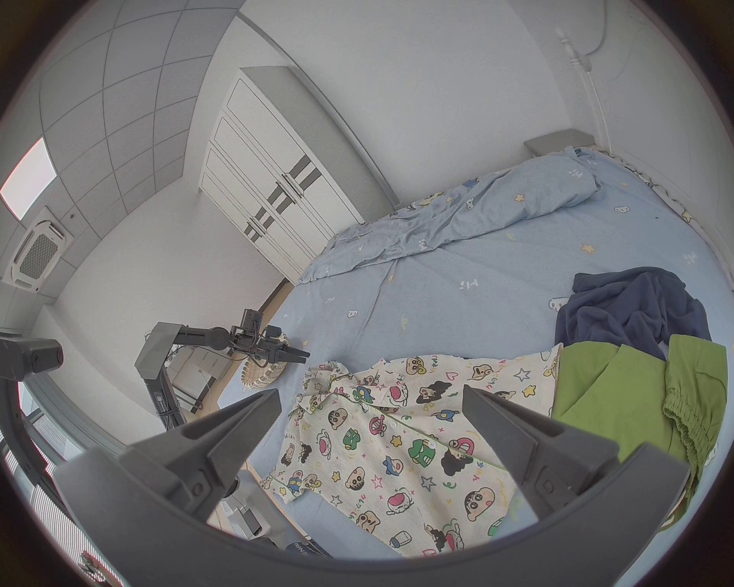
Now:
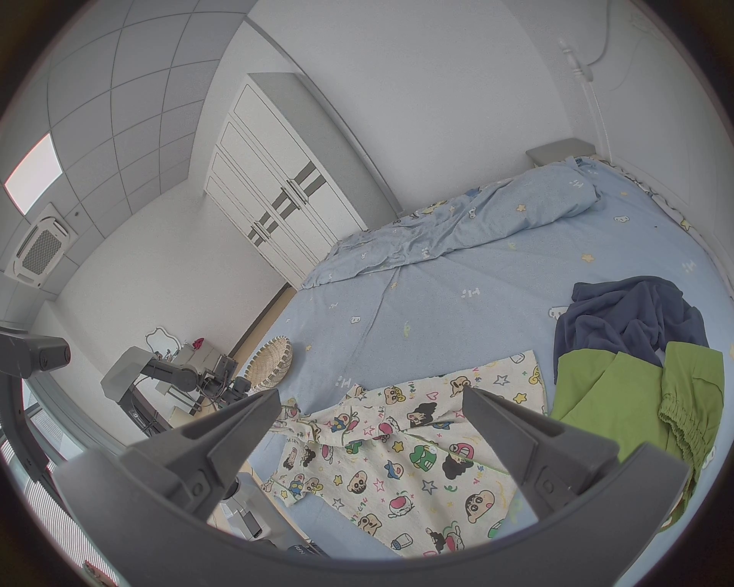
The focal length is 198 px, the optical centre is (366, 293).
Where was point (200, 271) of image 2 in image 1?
[197, 269]
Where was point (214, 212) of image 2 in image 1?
[210, 209]
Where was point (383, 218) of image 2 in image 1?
[380, 210]
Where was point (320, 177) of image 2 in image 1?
[315, 170]
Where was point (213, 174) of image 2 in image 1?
[208, 171]
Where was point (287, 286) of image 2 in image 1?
[285, 281]
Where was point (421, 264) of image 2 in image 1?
[418, 256]
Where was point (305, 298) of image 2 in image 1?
[302, 293]
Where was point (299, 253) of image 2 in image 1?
[296, 247]
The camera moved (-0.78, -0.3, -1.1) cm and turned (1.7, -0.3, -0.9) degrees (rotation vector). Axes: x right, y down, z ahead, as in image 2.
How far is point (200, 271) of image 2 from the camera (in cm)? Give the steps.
Same point in image 1: (197, 269)
Lens distortion: too large to triangulate
Estimated depth ≈ 254.8 cm
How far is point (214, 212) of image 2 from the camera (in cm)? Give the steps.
Same point in image 1: (210, 209)
Lens distortion: too large to triangulate
Estimated depth ≈ 270.8 cm
